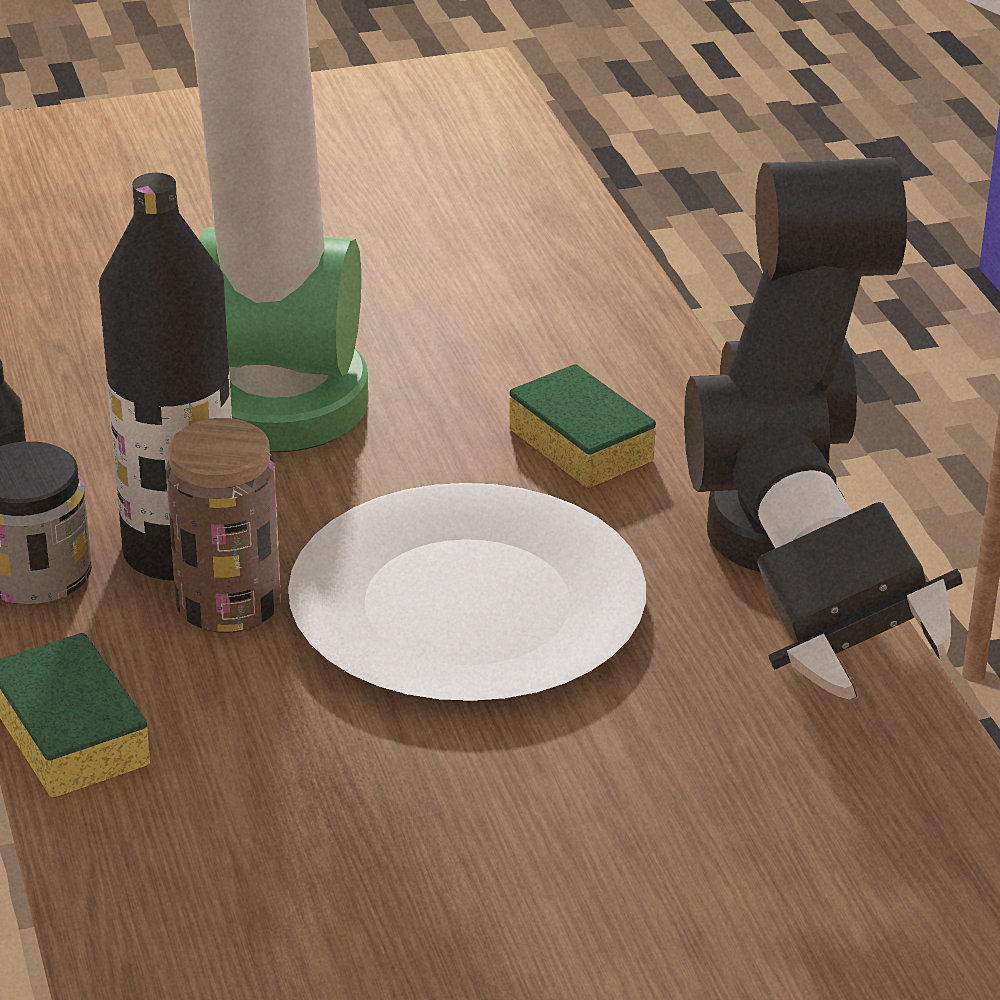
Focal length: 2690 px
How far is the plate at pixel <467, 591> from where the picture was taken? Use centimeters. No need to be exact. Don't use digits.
One hundred ninety-nine centimetres
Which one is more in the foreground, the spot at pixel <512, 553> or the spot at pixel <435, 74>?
The spot at pixel <512, 553>
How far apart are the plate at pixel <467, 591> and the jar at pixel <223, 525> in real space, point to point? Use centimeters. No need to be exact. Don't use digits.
Twenty centimetres
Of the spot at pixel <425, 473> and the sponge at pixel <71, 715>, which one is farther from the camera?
The spot at pixel <425, 473>
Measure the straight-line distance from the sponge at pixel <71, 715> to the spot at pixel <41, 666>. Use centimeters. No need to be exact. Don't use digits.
Six centimetres
